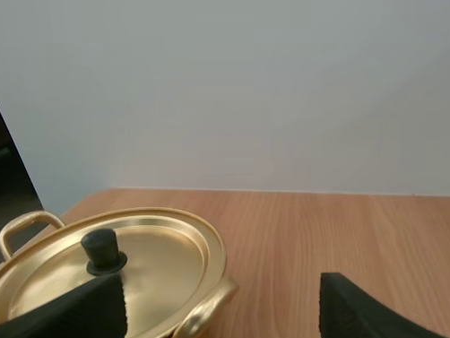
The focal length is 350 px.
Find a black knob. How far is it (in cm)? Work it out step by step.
Position in the image: (104, 249)
Edge pixels: (86, 255), (118, 248)
Span in the image = sqrt((118 - 86)^2 + (255 - 248)^2) = 33 px
Actual span: about 2.2 cm
Depth = focal length * actual span / span in the image = 350 * 2.2 / 33 = 23.3 cm
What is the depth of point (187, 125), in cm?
47.5
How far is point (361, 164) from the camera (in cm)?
46.9
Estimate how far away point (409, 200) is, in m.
0.465
